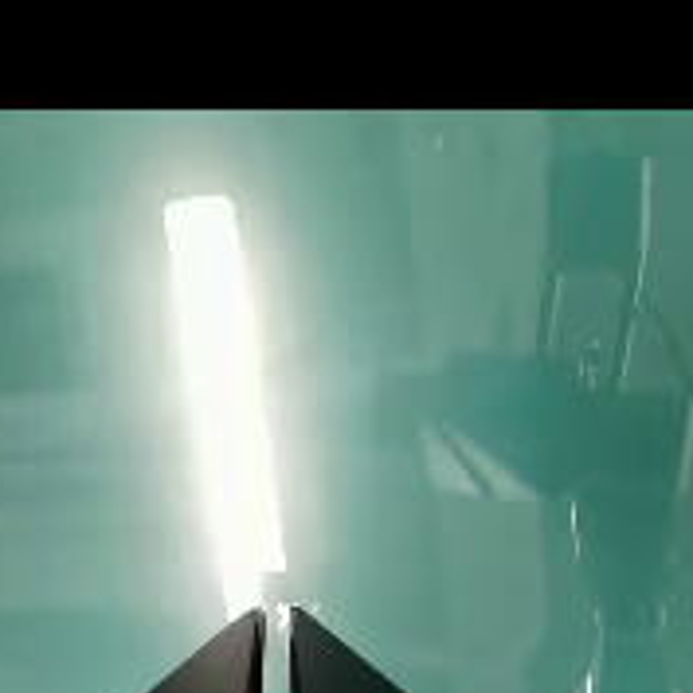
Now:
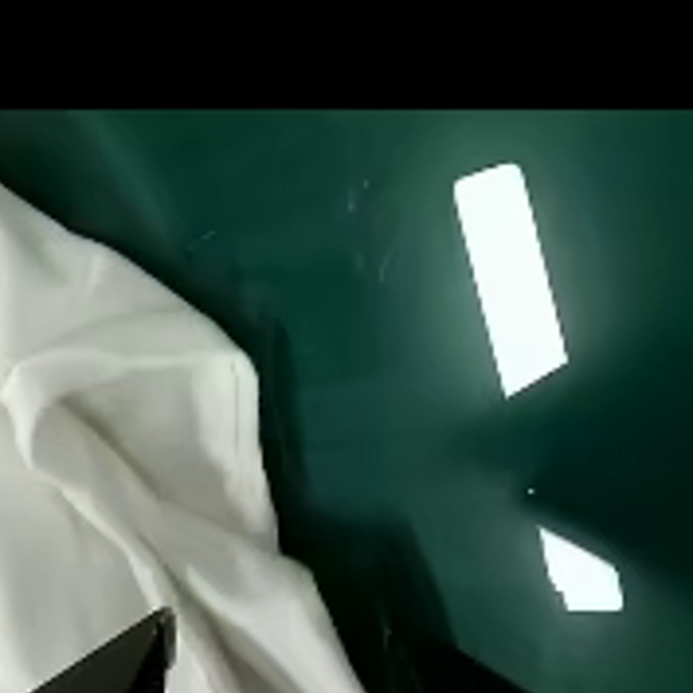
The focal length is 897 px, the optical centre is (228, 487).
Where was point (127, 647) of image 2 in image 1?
on the gripper
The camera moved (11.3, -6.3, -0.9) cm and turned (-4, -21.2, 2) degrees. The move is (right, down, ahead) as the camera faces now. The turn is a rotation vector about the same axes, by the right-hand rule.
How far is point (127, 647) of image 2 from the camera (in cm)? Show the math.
Same point in image 1: it moves with the camera, so can't triangulate
Estimated depth ~ 14.7 cm
